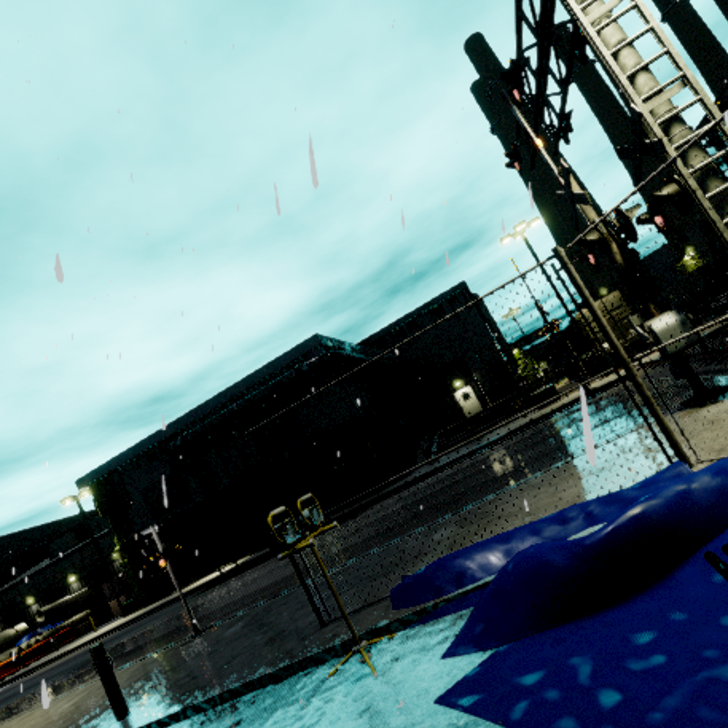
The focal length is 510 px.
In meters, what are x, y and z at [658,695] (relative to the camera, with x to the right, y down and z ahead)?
(1.61, 1.83, 2.72)

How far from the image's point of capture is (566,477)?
28.9 feet

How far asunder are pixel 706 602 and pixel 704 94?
8.06 meters

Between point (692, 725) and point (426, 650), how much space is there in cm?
295

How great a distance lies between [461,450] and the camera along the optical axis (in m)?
30.7

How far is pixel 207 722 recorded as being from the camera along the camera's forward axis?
6101mm

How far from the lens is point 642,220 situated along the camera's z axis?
9409 millimetres

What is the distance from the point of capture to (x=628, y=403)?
1600cm

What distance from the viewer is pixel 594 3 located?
352 inches

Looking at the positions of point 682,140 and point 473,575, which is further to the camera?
point 682,140

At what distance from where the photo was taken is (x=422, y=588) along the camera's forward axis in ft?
20.0

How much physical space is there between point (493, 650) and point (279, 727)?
2.35 meters

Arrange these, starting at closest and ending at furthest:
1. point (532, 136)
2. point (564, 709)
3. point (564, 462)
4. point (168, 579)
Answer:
point (564, 709), point (564, 462), point (532, 136), point (168, 579)

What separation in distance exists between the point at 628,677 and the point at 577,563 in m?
1.15

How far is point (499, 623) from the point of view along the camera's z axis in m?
4.33

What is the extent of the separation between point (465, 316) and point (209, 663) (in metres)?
55.4

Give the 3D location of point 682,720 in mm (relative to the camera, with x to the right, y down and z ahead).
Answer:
(1594, 1795, 2483)

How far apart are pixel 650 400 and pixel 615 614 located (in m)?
3.14

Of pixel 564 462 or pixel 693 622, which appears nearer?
pixel 693 622

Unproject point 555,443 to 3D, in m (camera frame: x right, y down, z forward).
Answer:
(5.84, 2.50, 15.51)

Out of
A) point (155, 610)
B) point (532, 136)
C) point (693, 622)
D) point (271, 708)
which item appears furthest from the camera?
point (155, 610)

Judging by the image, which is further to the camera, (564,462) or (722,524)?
(564,462)

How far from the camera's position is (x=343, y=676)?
17.7ft
